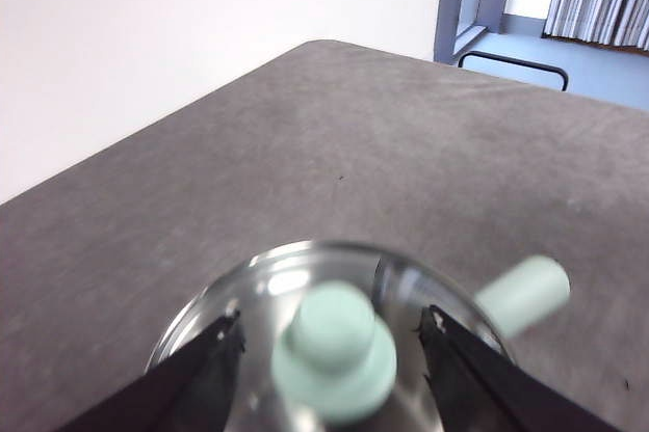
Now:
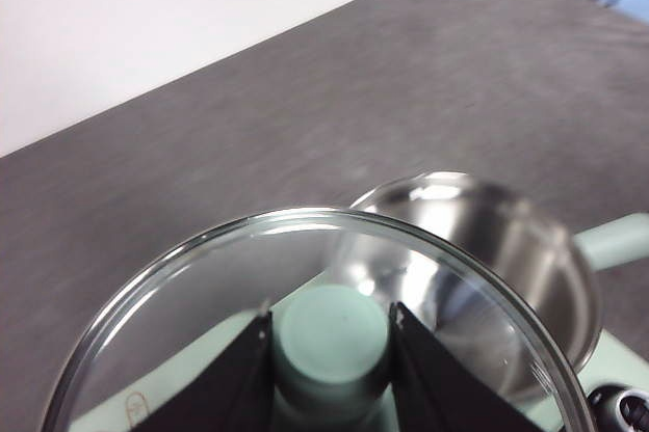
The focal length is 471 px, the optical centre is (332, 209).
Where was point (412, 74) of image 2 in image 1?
[276, 156]
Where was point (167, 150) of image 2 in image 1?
out of view
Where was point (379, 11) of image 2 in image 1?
[234, 102]
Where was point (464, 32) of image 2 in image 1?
[323, 109]
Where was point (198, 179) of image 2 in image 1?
[19, 325]
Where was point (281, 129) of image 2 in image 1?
[129, 241]
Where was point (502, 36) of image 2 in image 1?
[361, 107]
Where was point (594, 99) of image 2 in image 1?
[460, 150]
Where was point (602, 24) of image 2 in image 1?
[452, 82]
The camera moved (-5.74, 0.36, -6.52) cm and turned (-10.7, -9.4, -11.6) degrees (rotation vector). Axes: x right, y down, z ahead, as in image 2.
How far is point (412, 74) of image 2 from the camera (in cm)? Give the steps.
Match in image 1: (276, 156)
Lens distortion: small
Without the rotation = (276, 156) rotated by (10.7, 9.4, 11.6) degrees = (374, 62)
Shift in x = 374 - 412 = -38 px
Pixels from centre = 374 - 332 = 42 px
Depth = (focal length * move right - pixels from centre * move ahead) / shift = (471 * (-5.74) - 42 * (-6.52)) / (-38) = (-2703.54 - (-273.84)) / (-38) = -2429.7 / (-38) = 63.9 cm
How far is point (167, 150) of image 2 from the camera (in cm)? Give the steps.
Match in image 1: out of view, so can't triangulate
Depth by eye: about 54.5 cm
